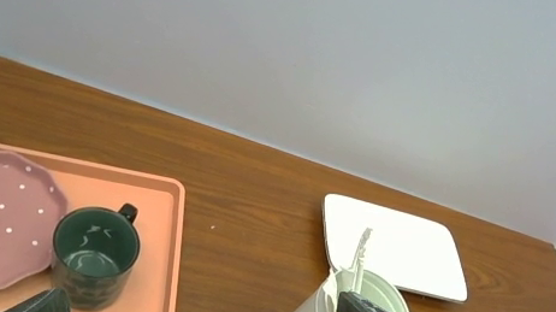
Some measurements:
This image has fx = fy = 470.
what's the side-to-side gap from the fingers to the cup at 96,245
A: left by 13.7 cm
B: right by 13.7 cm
A
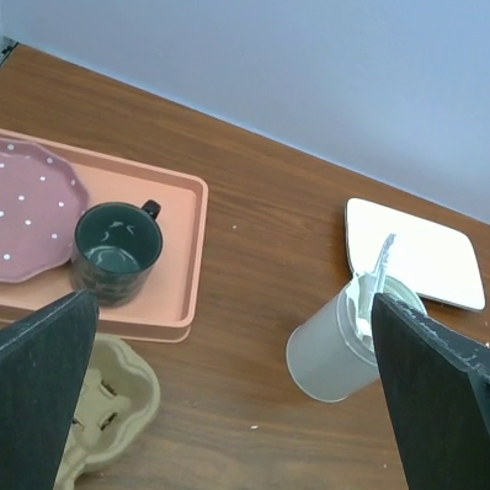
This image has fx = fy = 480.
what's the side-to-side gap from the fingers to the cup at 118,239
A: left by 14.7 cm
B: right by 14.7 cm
A
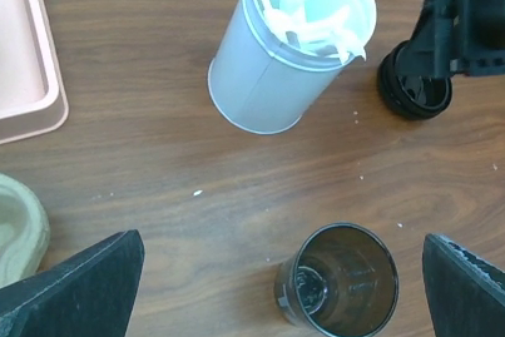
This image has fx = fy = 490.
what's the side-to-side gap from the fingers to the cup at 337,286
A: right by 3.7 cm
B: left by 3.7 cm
A
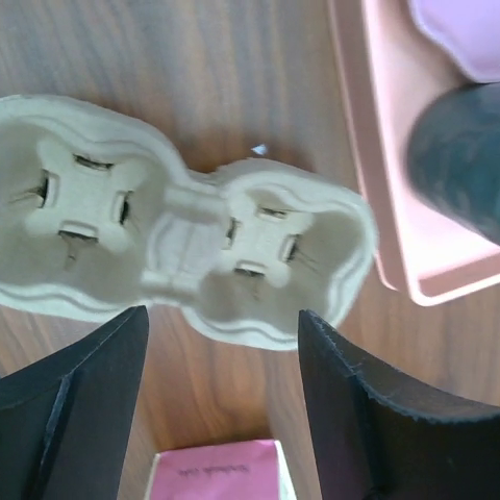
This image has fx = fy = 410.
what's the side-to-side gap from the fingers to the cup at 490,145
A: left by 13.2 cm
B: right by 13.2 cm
B
